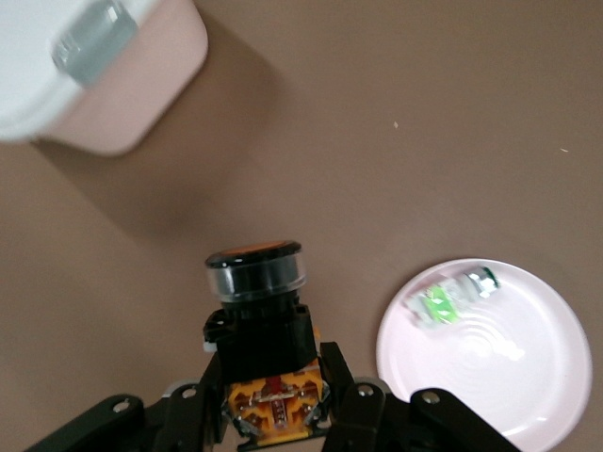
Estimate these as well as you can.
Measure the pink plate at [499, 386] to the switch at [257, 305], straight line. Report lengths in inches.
Close to 12.8 in.
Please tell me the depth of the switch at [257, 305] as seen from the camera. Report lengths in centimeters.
Roughly 12.1 cm from the viewpoint.
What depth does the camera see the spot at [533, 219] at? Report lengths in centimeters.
The camera is 35.8 cm from the spot at [533, 219].
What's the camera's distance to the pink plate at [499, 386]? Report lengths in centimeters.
Roughly 34.3 cm.
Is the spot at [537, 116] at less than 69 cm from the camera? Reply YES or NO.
YES
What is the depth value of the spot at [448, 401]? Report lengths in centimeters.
Looks like 10.7 cm.
